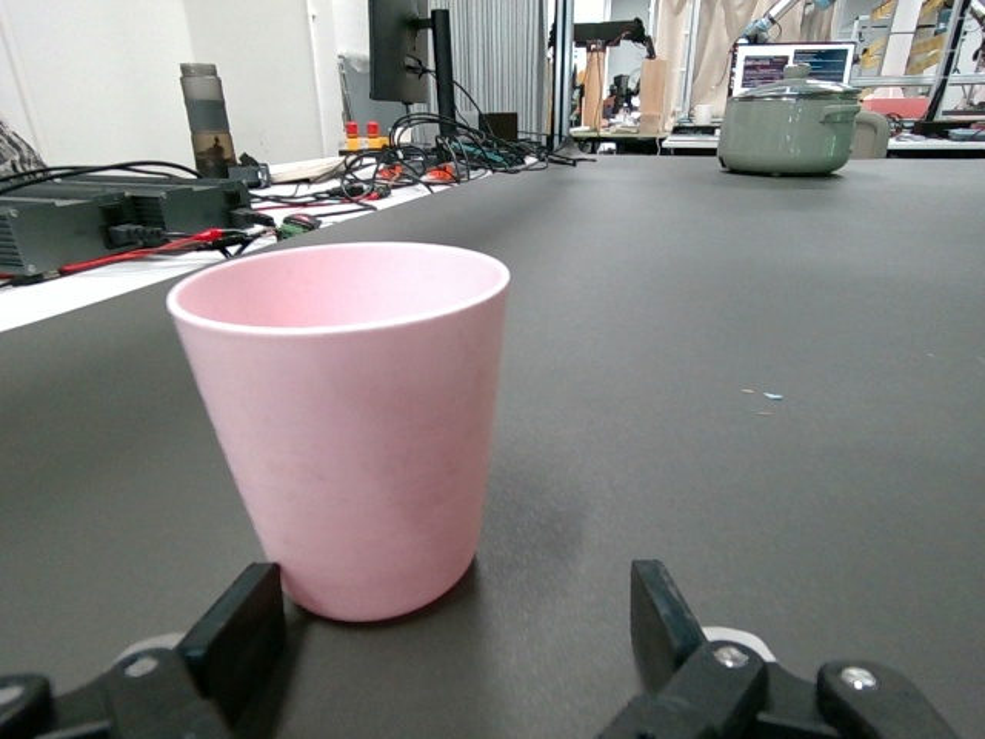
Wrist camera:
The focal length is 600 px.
Query: Would the pot seen at (788, 127) make it through a 30 cm-wide passage? Format: JSON
Result: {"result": true}
Query: how long is the pink cup seen at (343, 361)
Answer in centimetres. Format: JSON
Result: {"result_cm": 9.5}
Query: Which has the larger distance to the camera, the pot seen at (788, 127) or the pink cup seen at (343, 361)? Format: JSON
Result: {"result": "pot"}
Query: Find the distance between the pot seen at (788, 127) and the pink cup seen at (343, 361). Answer in centimetres. Format: JSON
Result: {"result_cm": 120.1}
Query: gripper aperture needed for the pink cup seen at (343, 361)? Answer in centimetres. Format: JSON
Result: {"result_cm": 5.9}
